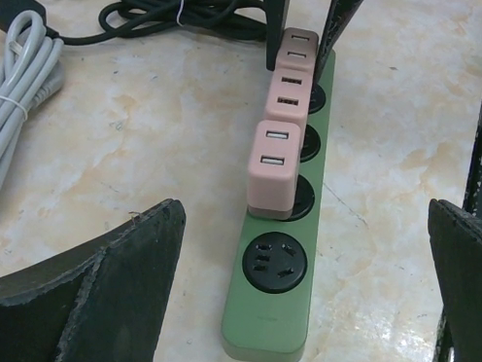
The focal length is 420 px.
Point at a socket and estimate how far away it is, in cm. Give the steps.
Position in the image: (275, 262)
Edges: (243, 262), (306, 262)
Size in the image = 306 - 243 = 63 px
Real size ~ 3.6 cm
Distance from the camera = focal length * real size / size in the image = 420 * 3.6 / 63 = 24.0 cm
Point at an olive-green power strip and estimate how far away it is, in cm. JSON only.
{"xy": [264, 326], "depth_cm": 21.8}
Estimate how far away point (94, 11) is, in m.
0.41
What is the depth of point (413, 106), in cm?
36.7
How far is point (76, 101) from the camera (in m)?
0.34
